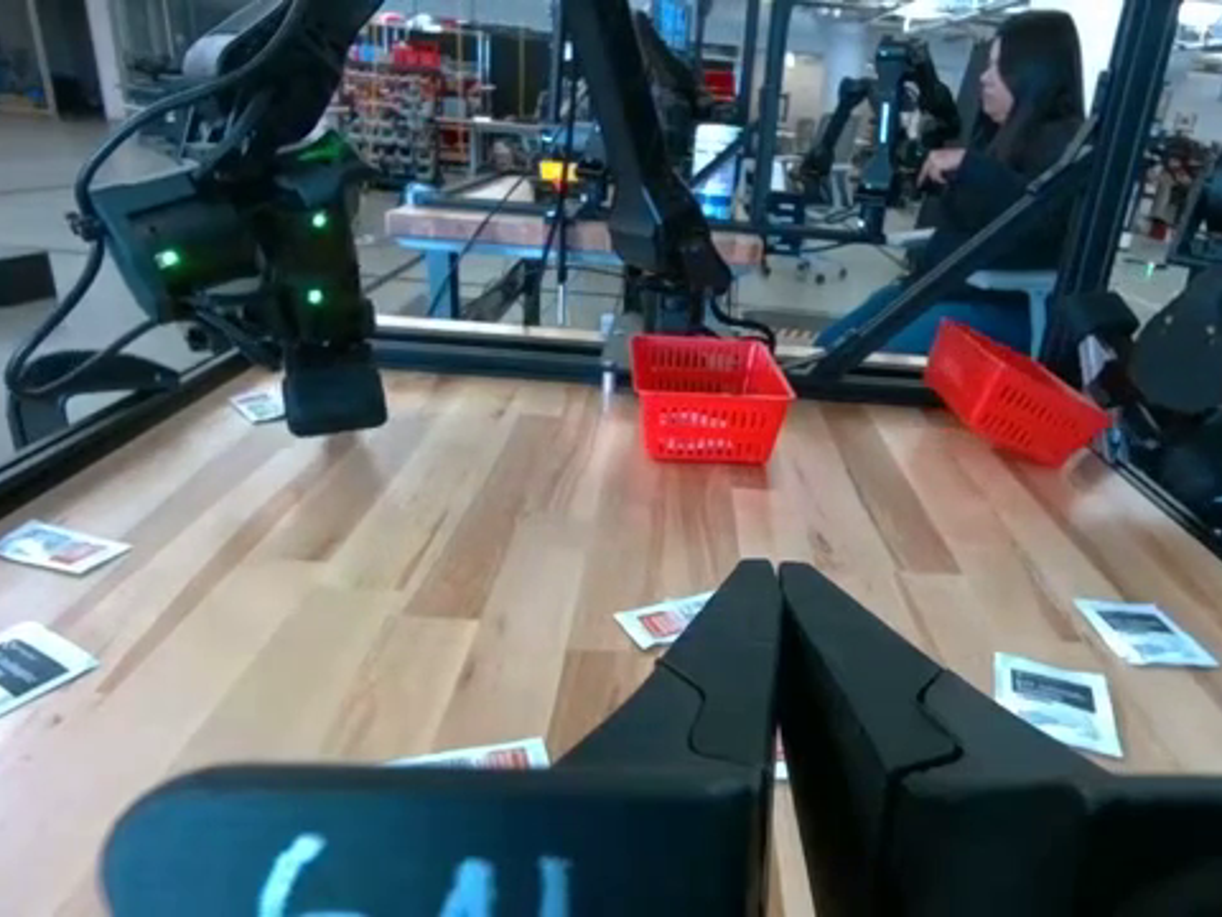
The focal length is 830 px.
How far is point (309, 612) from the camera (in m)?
0.40
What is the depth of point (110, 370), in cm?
60.0
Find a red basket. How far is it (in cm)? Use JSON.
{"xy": [737, 424], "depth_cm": 60.2}
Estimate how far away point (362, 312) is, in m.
0.54
